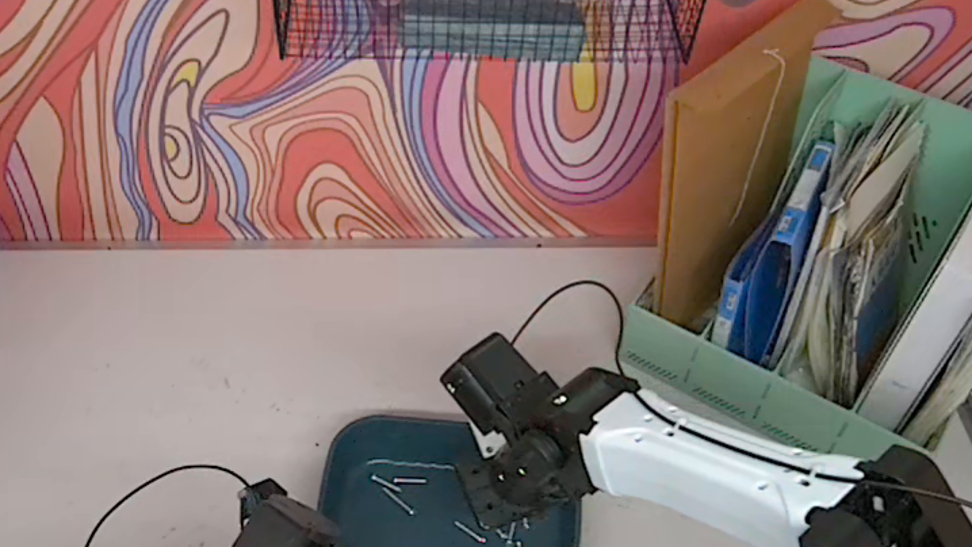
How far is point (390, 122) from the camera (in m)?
1.14
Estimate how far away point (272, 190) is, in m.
1.21
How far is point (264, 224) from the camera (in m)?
1.25
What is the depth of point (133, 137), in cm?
115.1
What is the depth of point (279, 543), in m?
0.65
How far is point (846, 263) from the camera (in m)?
0.91
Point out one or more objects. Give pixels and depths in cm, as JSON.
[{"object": "teal plastic storage tray", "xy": [389, 492], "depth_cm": 100.4}, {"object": "white binder", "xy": [963, 286], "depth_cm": 85.0}, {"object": "brown cardboard folder", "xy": [731, 142], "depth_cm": 98.1}, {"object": "stack of papers in organizer", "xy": [838, 331], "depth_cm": 95.6}, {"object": "green file organizer box", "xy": [902, 256], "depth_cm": 101.6}, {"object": "blue folder", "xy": [756, 295], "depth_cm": 100.8}]
